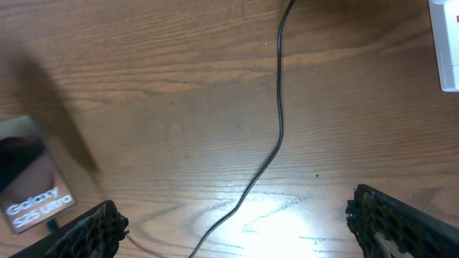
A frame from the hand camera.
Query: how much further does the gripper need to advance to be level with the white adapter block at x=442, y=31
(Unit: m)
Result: 0.222 meters
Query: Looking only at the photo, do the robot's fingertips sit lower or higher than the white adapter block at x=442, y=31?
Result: lower
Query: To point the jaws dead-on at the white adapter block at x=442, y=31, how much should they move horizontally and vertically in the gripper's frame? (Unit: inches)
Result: right 9.8 inches, up 2.4 inches
